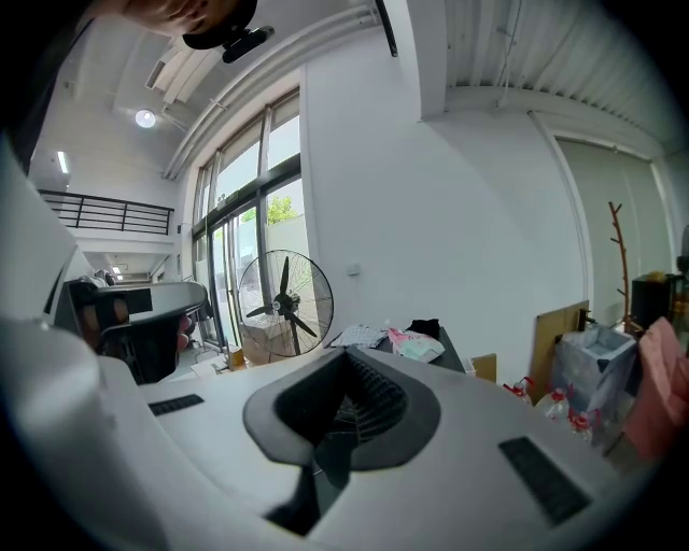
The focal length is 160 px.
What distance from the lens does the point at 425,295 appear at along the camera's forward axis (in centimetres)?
118.8

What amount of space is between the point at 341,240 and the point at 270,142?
2497 millimetres

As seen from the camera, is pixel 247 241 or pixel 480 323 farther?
pixel 247 241

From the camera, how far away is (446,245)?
1.109 metres

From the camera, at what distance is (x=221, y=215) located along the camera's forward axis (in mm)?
2789

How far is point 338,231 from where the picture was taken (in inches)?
56.76

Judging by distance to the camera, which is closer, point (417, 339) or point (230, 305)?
point (417, 339)

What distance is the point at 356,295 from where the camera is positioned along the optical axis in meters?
1.411

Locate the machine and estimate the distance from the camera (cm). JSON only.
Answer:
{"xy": [450, 353], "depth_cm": 55.5}

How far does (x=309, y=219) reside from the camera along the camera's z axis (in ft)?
5.061

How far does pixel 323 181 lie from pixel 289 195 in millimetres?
902

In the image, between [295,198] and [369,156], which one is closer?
[369,156]

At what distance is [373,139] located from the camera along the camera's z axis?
1252mm

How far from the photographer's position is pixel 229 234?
2721mm

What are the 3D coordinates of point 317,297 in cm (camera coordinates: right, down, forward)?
(-24.1, 21.7, 136.6)

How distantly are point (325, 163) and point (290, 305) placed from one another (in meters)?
1.401

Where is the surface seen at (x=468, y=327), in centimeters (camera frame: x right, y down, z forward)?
(96.8, 43.6, 106.2)

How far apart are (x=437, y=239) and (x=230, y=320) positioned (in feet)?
11.562
